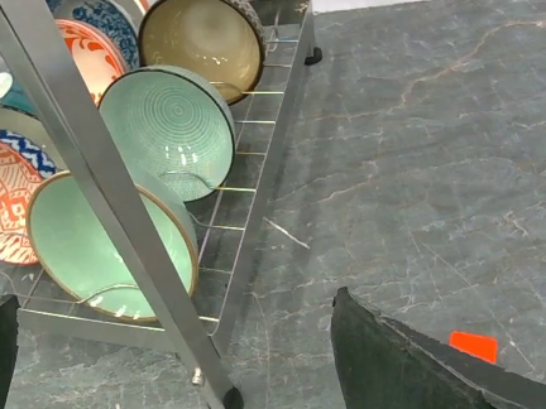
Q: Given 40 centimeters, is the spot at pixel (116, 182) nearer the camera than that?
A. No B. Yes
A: B
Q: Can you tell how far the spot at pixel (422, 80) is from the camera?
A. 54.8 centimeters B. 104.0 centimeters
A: A
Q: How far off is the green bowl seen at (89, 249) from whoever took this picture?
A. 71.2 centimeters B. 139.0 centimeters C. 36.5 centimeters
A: C
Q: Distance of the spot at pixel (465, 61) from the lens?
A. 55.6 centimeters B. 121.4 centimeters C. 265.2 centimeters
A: A
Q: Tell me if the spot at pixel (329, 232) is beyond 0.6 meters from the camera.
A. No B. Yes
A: A
